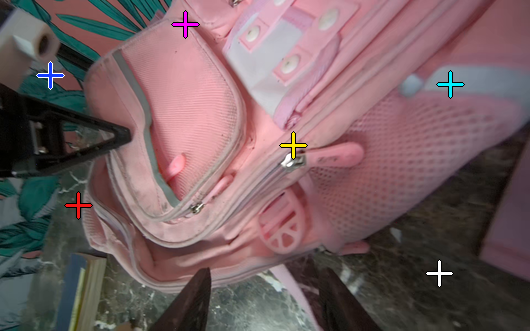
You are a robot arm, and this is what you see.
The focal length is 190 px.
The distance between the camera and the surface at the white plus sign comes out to 10.7 centimetres.
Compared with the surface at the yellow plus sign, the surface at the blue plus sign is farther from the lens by 41.6 centimetres.
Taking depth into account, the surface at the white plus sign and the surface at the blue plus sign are 87.2 centimetres apart.
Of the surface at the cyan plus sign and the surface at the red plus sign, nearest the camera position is the surface at the cyan plus sign.
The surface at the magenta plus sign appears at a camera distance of 20.5 centimetres.
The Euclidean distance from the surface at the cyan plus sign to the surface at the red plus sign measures 60.1 centimetres.
